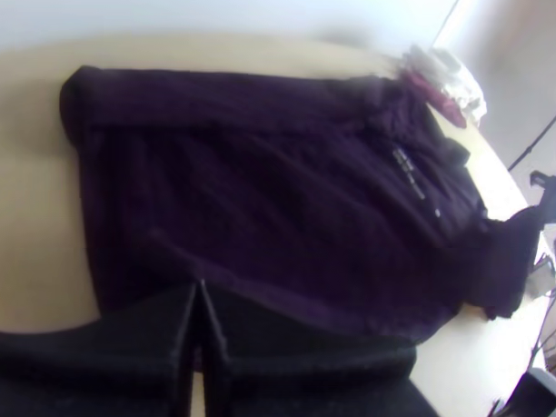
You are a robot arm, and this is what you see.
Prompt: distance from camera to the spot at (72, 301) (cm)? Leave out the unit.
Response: 18.5

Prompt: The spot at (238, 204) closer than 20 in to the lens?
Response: yes

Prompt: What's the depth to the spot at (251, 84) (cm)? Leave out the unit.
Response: 38.8

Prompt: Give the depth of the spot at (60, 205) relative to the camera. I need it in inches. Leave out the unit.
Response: 8.6

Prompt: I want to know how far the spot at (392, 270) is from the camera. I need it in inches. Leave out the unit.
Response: 12.4

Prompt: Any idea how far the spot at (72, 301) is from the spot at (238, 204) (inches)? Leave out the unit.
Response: 6.4

